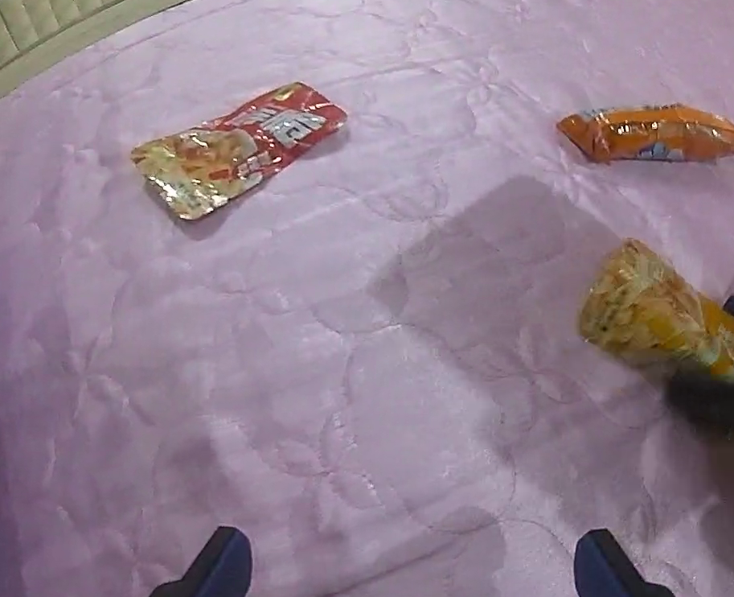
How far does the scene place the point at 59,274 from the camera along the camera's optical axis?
17.7 centimetres

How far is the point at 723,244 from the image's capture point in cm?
17.5

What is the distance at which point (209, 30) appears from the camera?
27.2cm

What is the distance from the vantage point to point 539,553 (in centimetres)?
11.8

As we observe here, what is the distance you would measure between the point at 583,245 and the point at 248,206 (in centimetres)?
12.7

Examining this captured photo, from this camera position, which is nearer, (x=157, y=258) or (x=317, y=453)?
(x=317, y=453)

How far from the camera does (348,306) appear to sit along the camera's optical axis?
0.16 meters

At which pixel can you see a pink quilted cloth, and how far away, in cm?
[322, 383], 14.8 cm

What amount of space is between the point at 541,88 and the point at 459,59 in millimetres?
45

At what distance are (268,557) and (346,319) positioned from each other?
0.08 metres

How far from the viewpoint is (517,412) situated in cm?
14.0

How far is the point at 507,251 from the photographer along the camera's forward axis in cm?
17.1

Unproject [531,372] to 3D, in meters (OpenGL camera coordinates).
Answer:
(0.051, -0.022, -0.147)

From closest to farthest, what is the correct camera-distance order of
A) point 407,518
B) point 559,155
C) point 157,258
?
point 407,518 < point 157,258 < point 559,155

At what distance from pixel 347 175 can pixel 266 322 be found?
7.0cm

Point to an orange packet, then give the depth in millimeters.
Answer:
(660, 137), 192 millimeters

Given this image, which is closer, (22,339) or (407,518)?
(407,518)

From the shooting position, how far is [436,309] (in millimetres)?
160

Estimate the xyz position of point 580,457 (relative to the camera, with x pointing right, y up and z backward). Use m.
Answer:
(0.064, -0.046, -0.132)
